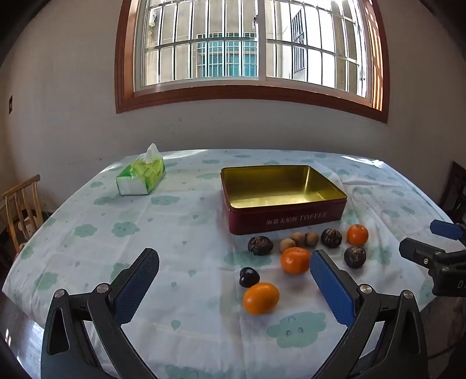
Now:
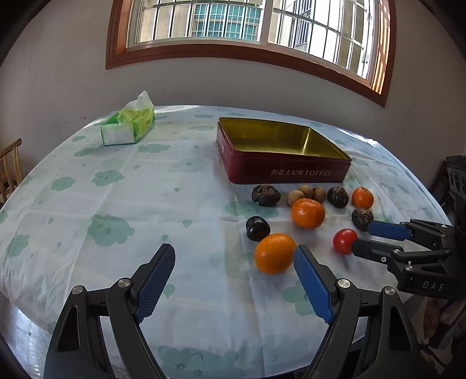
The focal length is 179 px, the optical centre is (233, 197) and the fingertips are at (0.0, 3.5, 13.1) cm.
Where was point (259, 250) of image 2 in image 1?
[246, 296]
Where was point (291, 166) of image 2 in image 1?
[285, 215]
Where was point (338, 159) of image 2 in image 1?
[333, 200]
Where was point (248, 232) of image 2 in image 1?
[240, 280]
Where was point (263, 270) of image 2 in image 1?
[250, 311]
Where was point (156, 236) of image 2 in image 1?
[167, 283]
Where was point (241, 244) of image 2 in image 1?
[235, 289]
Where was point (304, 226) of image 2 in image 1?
[292, 273]
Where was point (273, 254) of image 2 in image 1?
[258, 300]
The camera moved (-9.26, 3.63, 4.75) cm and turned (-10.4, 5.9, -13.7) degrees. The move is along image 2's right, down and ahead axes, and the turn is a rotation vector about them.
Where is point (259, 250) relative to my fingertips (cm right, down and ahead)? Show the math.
In image 1: (246, 296)
Lens distortion: too large to triangulate
Depth by eye ≈ 14.8 cm
Right of the camera = (x − centre x) × depth / focal length = (259 − 233) × 14.8 / 179 = 2.1 cm
Down from the camera = (y − centre y) × depth / focal length = (250 − 197) × 14.8 / 179 = 4.4 cm
Offset = (right, down, depth) − fingertips = (2.1, 4.4, 14.8) − (0.0, 3.5, 13.1) = (2.1, 0.9, 1.7) cm
Would the fingertips close on that exact spot? maybe
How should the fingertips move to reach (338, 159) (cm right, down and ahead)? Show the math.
In image 1: (333, 200)
Lens distortion: too large to triangulate
Depth by eye ≈ 27.0 cm
Right of the camera ≈ 18.4 cm
Down from the camera ≈ -6.6 cm
Offset = (right, down, depth) − fingertips = (18.4, -6.6, 27.0) − (0.0, 3.5, 13.1) = (18.4, -10.1, 13.9) cm
Would the fingertips close on that exact spot? no
